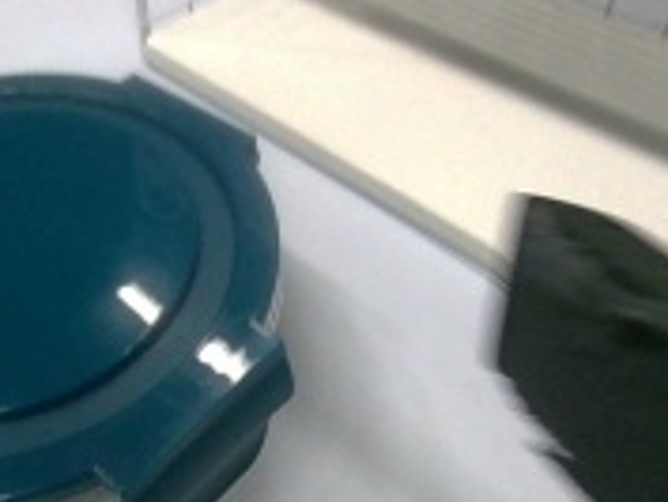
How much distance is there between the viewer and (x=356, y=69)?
0.35 m

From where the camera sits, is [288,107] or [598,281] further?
[288,107]

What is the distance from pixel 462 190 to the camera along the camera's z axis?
0.30m

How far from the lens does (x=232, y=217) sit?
0.682 feet

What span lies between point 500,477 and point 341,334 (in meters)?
0.06

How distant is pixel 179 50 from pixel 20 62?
0.261ft

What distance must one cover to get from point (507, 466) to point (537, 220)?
0.16m

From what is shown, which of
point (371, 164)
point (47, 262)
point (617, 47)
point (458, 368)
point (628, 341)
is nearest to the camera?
point (628, 341)

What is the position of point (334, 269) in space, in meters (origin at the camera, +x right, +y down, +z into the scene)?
(-0.001, 0.006, 0.290)

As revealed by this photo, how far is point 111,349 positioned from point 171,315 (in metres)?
0.02

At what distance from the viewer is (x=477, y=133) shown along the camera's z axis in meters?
0.33

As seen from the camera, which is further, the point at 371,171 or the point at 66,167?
the point at 371,171

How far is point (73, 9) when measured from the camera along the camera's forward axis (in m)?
0.40

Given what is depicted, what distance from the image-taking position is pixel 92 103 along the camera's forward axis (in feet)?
0.78

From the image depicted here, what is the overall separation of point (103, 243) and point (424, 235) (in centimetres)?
13.8

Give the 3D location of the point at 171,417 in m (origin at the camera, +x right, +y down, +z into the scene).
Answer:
(-0.033, 0.034, 0.165)

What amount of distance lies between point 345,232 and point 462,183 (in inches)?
1.74

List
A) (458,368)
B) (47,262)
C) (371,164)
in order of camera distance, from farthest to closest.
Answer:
(371,164) → (458,368) → (47,262)

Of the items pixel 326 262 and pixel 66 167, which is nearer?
pixel 66 167

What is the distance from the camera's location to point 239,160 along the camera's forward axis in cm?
22.4

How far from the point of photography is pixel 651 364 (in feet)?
0.26

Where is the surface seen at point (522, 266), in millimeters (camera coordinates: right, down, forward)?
(19, 1, 95)

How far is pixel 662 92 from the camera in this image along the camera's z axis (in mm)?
350
